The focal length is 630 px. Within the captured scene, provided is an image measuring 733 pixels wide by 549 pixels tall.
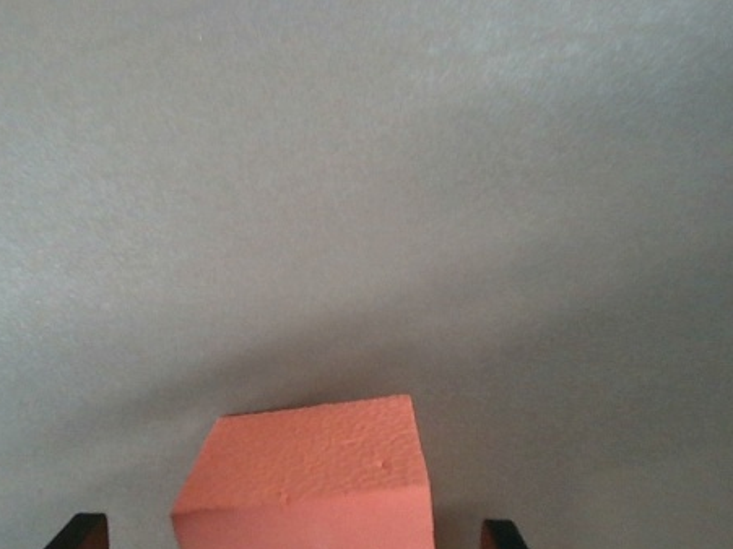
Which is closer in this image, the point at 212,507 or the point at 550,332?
the point at 212,507

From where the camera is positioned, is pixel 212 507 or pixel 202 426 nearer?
pixel 212 507

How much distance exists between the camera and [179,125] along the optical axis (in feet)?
0.57

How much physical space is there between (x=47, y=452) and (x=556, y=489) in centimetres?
15.8

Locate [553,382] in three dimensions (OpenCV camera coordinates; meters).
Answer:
(0.055, 0.032, 0.185)

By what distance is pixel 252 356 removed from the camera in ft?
0.60

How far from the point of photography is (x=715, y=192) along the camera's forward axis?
0.585 feet

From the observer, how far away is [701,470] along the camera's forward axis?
189mm

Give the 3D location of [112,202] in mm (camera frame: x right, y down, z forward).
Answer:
(-73, -21, 178)

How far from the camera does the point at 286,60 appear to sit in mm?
173

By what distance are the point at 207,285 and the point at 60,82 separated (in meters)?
0.07

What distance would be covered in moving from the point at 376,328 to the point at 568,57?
0.09 meters

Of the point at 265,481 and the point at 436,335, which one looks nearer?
the point at 265,481

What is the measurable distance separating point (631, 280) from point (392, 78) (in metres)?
0.09

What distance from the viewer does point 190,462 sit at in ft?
0.62

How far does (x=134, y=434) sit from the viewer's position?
0.615 ft

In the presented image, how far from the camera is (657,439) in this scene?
18.8 centimetres

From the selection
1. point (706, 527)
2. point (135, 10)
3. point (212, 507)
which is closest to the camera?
point (212, 507)

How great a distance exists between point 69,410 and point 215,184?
3.28 inches

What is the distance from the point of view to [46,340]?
0.602ft

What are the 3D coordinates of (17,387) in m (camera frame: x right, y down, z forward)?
(-0.107, 0.035, 0.186)

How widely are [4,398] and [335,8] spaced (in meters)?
0.15

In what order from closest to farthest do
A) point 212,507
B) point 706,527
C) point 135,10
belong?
point 212,507
point 135,10
point 706,527
